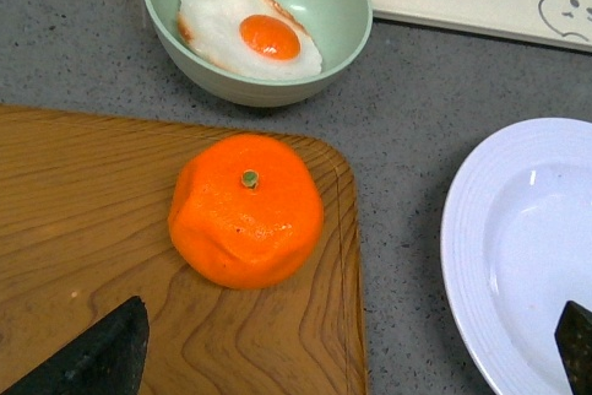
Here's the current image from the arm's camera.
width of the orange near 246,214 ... 7.0 centimetres.
